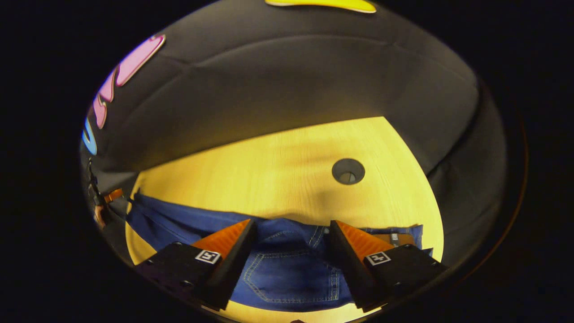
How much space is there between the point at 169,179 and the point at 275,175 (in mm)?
337

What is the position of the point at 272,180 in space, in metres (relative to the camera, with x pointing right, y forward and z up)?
(-0.024, 0.223, -0.028)

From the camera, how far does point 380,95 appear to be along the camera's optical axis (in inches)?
7.49

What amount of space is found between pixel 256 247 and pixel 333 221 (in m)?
0.095

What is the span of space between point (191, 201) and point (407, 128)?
507mm

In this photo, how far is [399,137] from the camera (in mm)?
204

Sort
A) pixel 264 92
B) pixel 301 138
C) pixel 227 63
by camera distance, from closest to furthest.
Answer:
pixel 227 63 < pixel 264 92 < pixel 301 138

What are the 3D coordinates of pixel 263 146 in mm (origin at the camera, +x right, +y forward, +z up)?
(-48, 276, 40)

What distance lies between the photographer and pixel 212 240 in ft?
0.299

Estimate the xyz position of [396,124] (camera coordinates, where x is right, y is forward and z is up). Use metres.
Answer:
(0.241, 0.239, 0.103)

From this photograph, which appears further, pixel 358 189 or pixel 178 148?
pixel 178 148

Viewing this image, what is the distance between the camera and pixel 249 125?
25.3 centimetres

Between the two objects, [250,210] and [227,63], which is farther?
[250,210]

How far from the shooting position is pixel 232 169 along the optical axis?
0.262m

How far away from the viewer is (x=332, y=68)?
0.497 feet

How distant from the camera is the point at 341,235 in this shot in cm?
10.5

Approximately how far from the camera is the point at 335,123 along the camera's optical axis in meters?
0.266

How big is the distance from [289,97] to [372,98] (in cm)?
14.9

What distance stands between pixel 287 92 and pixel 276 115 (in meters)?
0.055

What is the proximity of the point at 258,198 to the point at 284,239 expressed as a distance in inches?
3.41

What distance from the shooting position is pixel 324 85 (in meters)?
0.180

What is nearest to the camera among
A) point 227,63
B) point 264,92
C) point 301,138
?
point 227,63

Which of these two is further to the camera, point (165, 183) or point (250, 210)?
point (165, 183)
